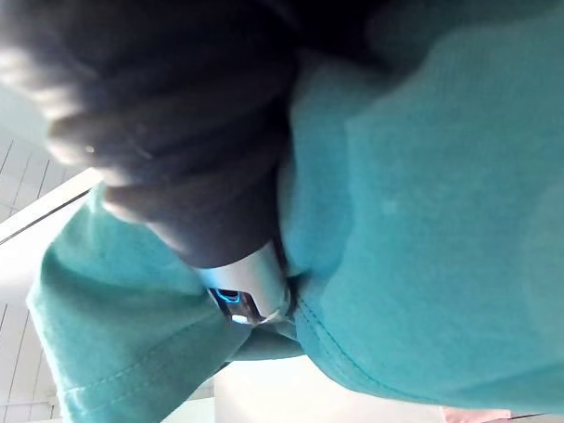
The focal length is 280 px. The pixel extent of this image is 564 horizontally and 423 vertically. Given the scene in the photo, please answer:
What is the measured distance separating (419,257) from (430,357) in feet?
0.10

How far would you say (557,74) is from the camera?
4.7cm

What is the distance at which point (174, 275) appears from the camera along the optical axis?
8.3cm

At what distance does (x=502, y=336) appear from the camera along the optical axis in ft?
0.20

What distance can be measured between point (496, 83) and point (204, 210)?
0.06 meters

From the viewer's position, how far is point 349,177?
65mm

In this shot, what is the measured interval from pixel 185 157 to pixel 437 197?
0.169 feet

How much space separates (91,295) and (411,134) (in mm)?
99

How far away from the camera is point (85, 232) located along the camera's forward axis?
0.267 ft

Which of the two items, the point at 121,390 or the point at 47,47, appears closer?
the point at 47,47

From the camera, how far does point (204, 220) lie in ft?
0.21

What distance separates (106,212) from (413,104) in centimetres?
7.8

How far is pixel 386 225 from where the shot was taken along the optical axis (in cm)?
6.9

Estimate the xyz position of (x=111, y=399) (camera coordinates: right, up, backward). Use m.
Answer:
(-0.060, -0.066, -0.095)

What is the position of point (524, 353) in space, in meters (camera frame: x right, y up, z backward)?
(0.050, -0.029, -0.057)

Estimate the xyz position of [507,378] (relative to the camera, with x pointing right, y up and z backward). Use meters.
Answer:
(0.049, -0.036, -0.060)

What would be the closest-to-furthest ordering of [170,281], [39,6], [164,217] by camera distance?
[39,6], [164,217], [170,281]

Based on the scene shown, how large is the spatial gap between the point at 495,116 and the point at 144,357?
11.0 centimetres

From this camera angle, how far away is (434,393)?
7.7cm

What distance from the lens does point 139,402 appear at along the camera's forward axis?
91 millimetres

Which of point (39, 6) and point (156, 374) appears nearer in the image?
point (39, 6)

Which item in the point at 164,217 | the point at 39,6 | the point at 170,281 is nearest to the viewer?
the point at 39,6

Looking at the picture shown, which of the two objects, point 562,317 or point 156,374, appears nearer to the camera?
point 562,317
